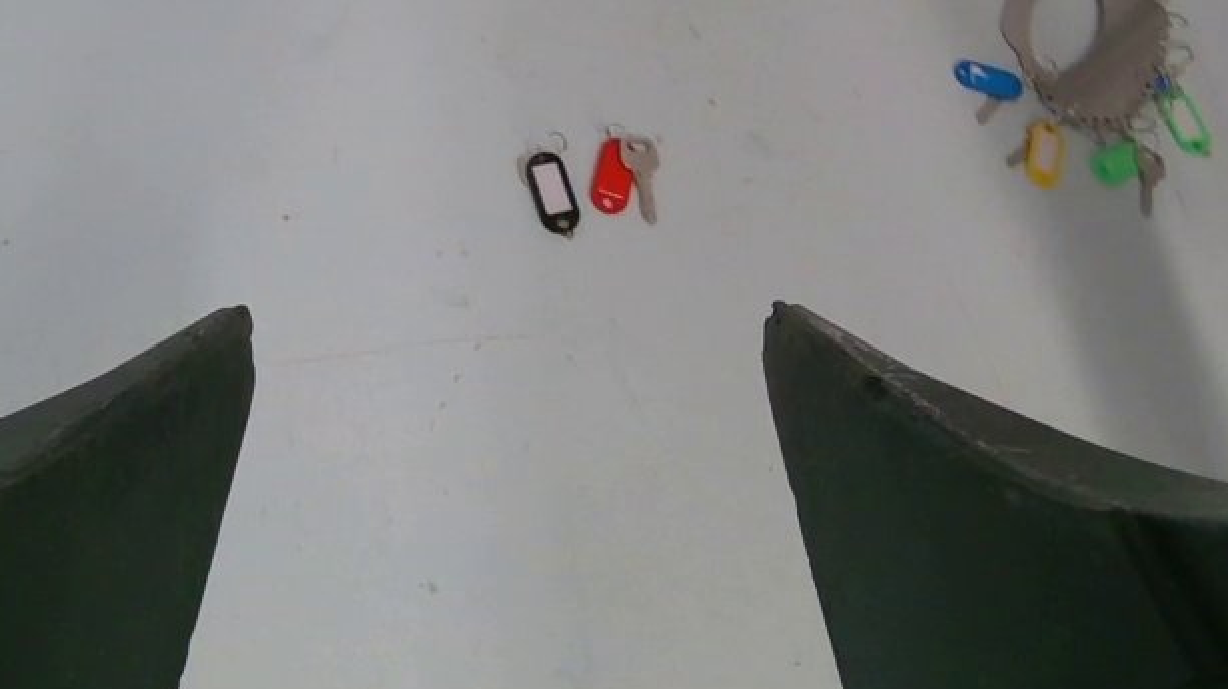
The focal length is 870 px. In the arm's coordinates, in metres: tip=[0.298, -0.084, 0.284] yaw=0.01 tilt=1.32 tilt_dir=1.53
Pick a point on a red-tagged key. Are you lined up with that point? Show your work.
Red-tagged key: pixel (609, 191)
Going straight down, the gripper lands at: (393, 522)
Error right in the image ~ 0.110 m
Error up in the image ~ 0.178 m
Image right, in the arm's axes = (cos(yaw), sin(yaw)) = (cos(0.01), sin(0.01)) = (1.000, 0.010)
Image up, in the arm's axes = (-sin(yaw), cos(yaw)) = (-0.010, 1.000)
Move = error right * image right + error up * image up = 0.110 * (1.000, 0.010) + 0.178 * (-0.010, 1.000) = (0.108, 0.179) m
Goal = tip + move = (0.298, -0.084) + (0.108, 0.179) = (0.406, 0.095) m
Distance to move = sqrt(0.108**2 + 0.179**2) = 0.209 m
Lined up (within 0.02 m)? 0.209 >= 0.02, so no
